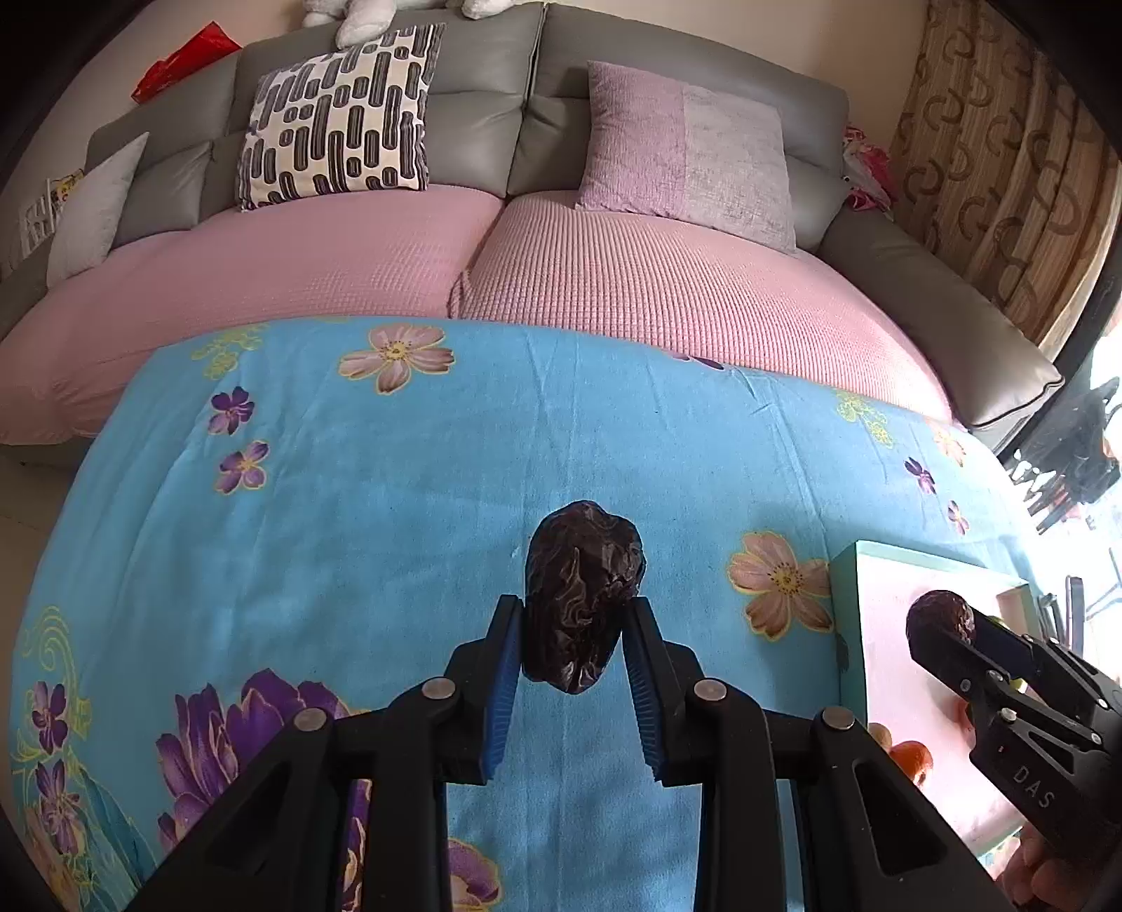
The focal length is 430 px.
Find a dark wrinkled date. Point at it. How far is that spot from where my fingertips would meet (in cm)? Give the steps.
Where the fingertips would meet: pixel (568, 606), depth ~ 13.1 cm
Dark wrinkled date: pixel (578, 597), depth ~ 11.2 cm
Forward = object depth - fingertip depth = 11.2 - 13.1 = -1.9 cm
Right of the fingertips ~ 0.3 cm
Down from the fingertips ~ -0.7 cm
Distance = sqrt(forward**2 + right**2 + down**2) = sqrt((-1.9)**2 + 0.3**2 + (-0.7)**2) = 2.0 cm
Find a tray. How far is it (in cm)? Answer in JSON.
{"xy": [891, 673], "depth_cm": 20.4}
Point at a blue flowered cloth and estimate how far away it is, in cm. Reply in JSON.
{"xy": [350, 527], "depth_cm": 21.4}
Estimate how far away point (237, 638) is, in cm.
16.2
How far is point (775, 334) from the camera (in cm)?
42.8
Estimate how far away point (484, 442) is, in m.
0.264
